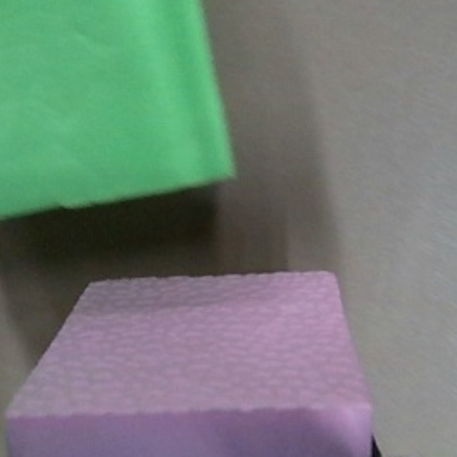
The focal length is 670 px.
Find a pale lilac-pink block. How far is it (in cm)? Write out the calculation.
Location: (188, 428)
Edge pixels: (7, 430), (369, 430)
Span in the image = 369 - 7 = 362 px
Actual span ≈ 5.7 cm
Depth = focal length · actual span / span in the image = 670 · 5.7 / 362 = 10.5 cm
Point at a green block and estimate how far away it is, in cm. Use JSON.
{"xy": [35, 6], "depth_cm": 11.6}
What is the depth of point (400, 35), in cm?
17.5
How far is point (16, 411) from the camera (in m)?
0.104
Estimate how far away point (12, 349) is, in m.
0.191
